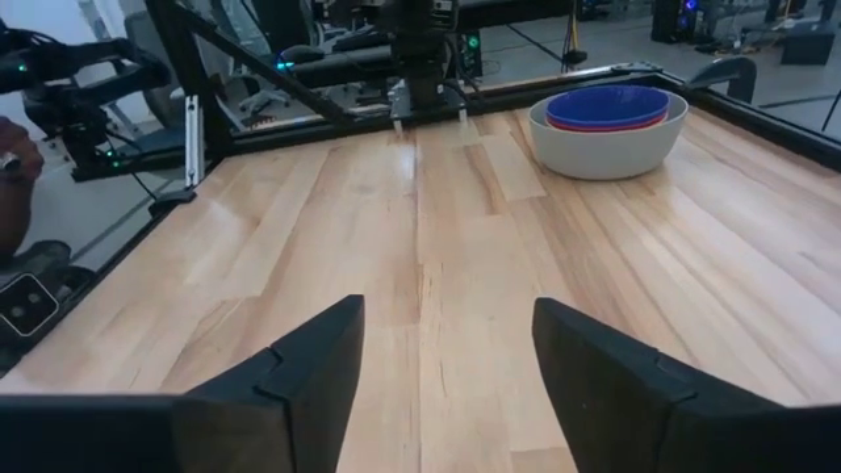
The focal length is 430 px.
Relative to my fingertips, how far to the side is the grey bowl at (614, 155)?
Right by 183 mm.

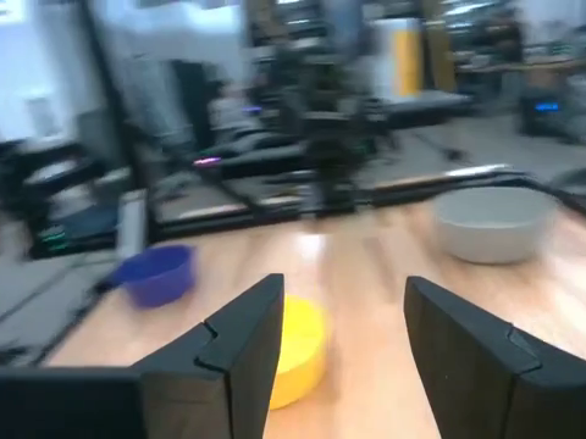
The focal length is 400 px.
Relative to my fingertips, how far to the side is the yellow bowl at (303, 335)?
Left by 23 mm.

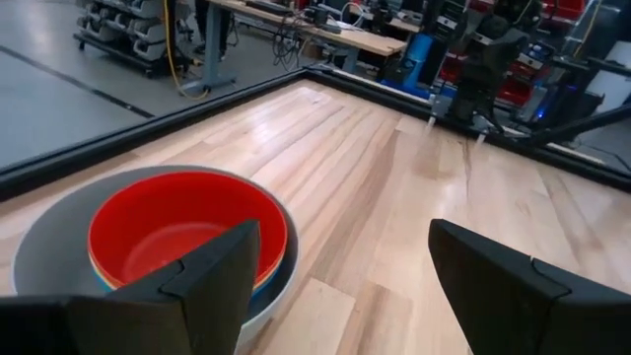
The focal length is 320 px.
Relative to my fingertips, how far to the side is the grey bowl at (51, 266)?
Left by 160 mm.

